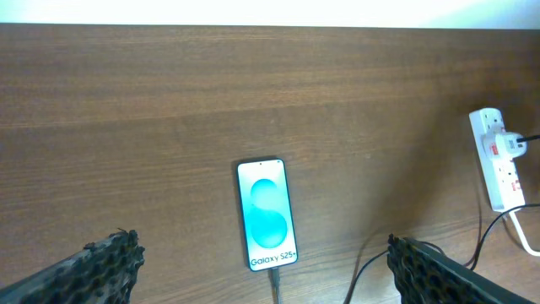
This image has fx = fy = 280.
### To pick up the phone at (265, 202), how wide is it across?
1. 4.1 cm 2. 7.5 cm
2.

